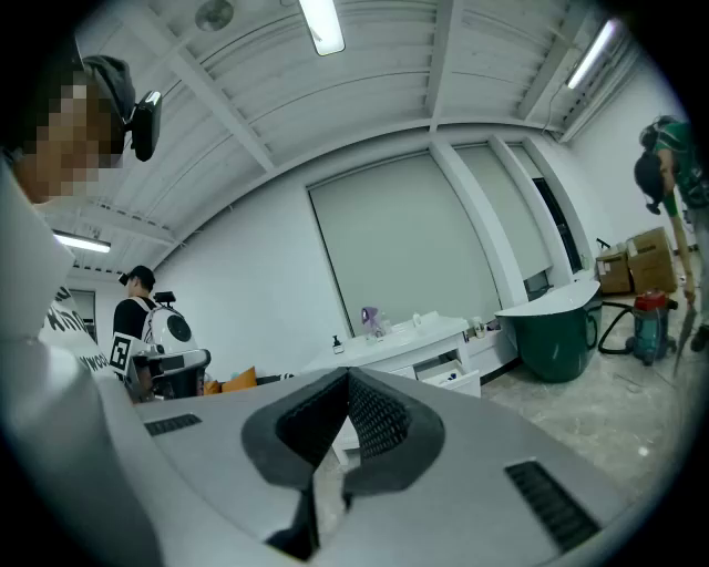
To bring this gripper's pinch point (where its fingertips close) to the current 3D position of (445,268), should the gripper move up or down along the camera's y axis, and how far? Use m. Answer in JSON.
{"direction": "up", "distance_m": 0.204}

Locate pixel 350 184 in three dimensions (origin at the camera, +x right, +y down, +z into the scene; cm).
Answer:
(-1.4, -109.5, 166.5)

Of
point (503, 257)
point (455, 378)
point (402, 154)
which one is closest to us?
point (455, 378)

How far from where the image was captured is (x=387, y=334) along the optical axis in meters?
1.256

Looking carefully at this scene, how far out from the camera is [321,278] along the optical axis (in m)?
1.460

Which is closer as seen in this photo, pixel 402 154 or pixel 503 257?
pixel 503 257

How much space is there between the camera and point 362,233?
1.606 meters

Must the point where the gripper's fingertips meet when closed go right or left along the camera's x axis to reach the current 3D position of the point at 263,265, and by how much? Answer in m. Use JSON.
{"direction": "left", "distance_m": 0.893}

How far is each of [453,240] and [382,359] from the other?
1.321 metres

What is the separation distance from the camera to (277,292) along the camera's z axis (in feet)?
4.992

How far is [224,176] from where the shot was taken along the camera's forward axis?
1378 millimetres

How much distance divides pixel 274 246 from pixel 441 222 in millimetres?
1691

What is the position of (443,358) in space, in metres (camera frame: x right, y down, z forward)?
(0.687, 0.554, 1.101)

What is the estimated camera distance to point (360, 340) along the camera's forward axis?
1.332 metres

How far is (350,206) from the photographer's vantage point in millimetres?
1645

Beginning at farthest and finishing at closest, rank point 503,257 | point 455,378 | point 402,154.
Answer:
point 402,154 > point 503,257 > point 455,378

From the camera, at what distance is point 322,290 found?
1450mm

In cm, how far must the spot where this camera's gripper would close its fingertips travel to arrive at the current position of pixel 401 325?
128.5

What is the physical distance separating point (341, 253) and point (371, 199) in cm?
64.5

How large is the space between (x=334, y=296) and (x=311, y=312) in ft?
0.827

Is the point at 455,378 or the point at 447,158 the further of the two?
the point at 447,158

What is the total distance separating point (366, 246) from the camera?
159.1 cm

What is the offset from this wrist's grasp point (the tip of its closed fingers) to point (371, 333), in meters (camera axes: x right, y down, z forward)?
(0.166, 0.347, 1.204)

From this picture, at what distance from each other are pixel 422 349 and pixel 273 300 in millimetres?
1350

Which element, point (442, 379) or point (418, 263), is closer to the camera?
point (442, 379)

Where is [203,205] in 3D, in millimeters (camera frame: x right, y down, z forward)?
(-1871, -997, 1571)

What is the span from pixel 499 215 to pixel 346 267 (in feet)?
5.765
